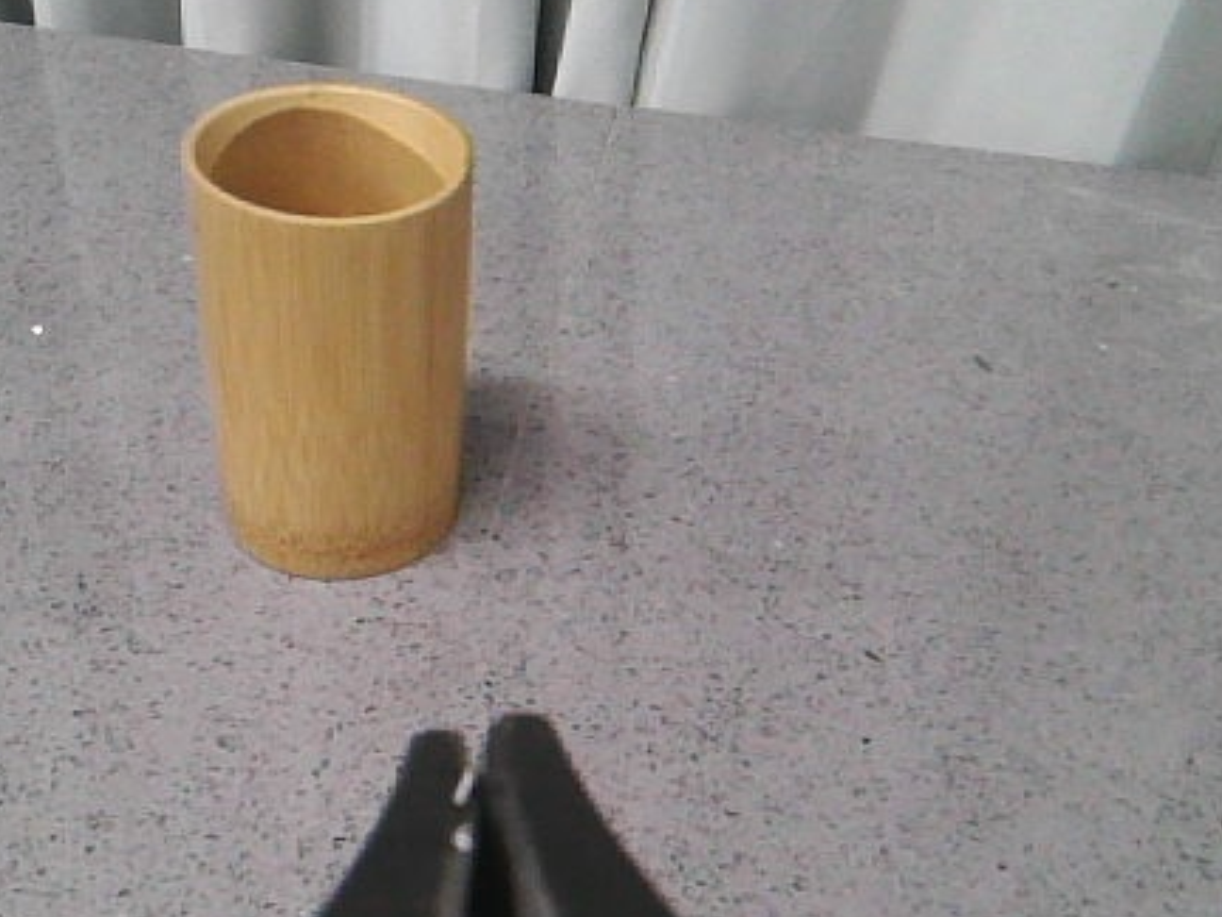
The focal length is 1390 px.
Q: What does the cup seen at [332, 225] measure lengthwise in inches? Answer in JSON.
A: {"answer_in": 5.8}
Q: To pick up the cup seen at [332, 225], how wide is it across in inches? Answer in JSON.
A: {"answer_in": 2.9}
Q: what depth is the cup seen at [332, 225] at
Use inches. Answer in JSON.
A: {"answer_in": 13.8}
